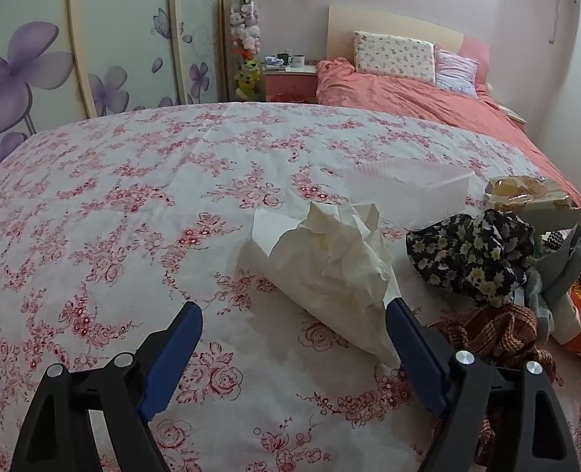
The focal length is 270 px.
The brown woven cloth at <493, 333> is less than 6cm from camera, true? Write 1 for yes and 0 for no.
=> 0
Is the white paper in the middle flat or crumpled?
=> The white paper in the middle is crumpled.
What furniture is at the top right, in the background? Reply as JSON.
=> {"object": "bed"}
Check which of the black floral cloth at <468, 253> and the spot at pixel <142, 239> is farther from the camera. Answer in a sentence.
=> Of the black floral cloth at <468, 253> and the spot at pixel <142, 239>, the one with the larger depth is the spot at pixel <142, 239>.
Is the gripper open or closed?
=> The gripper is open.
